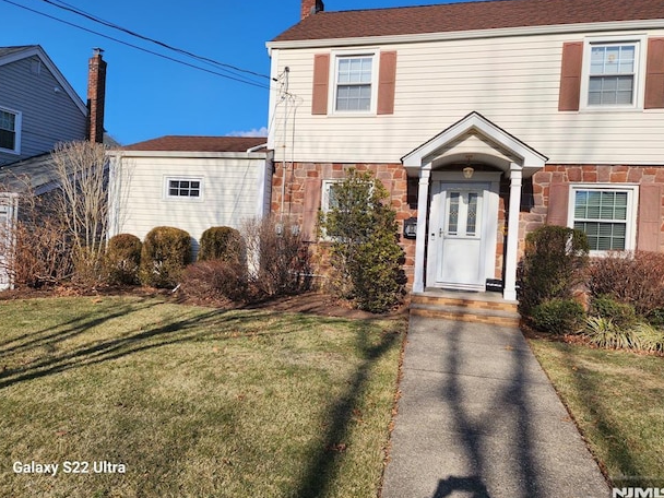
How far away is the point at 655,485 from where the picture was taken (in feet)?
8.92

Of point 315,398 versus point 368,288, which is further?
point 368,288

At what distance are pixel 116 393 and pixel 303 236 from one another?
19.6ft

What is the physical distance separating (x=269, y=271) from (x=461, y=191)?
4.32 metres

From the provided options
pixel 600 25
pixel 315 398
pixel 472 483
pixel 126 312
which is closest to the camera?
pixel 472 483

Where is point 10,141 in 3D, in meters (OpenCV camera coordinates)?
(-11.08, -3.70, 14.24)

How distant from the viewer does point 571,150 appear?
8.25 meters

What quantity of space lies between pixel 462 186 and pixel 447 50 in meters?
2.90

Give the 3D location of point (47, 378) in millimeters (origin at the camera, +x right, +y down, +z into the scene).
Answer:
(-2744, 1248, 4000)

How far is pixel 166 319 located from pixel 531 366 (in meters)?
5.10

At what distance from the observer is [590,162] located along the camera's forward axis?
817 cm

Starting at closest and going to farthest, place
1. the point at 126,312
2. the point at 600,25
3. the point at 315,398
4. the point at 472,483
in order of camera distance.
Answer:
the point at 472,483 < the point at 315,398 < the point at 126,312 < the point at 600,25

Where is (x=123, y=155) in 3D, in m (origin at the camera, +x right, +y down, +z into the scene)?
(-5.18, -2.32, 10.31)

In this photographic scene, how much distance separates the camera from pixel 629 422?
3563 mm

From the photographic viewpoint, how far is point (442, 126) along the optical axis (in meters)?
8.83

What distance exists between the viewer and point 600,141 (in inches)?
321

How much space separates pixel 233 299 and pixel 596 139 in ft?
25.2

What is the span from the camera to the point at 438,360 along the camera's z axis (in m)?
5.03

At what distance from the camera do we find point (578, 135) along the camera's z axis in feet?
27.0

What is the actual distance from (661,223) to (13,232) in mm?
12520

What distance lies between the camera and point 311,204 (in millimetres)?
9429

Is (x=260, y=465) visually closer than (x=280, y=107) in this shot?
Yes

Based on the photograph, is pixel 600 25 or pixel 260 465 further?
pixel 600 25
